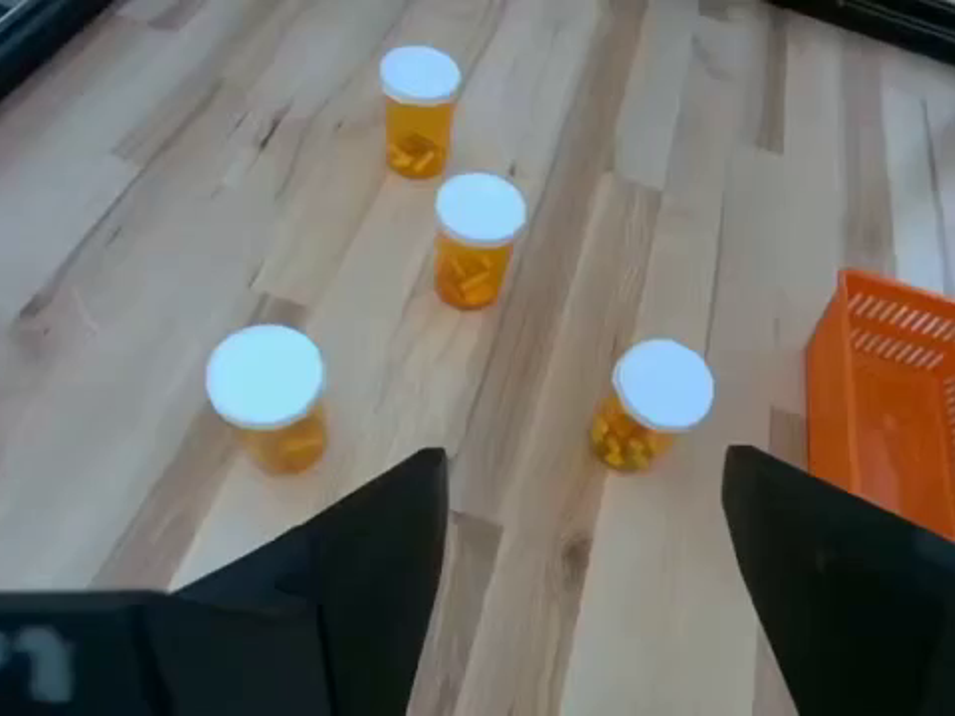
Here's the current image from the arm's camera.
If this photo were rotated 90 degrees clockwise, would the pill bottle at <659, 398> be below or above the white cap at <265, 368>?

below

From which side should air be blown at the pill bottle at <659, 398> to move it toward the photo's middle, right or left?

right

Which way should the gripper drift, right or left, to bump into the orange basket at <930, 440>?

right

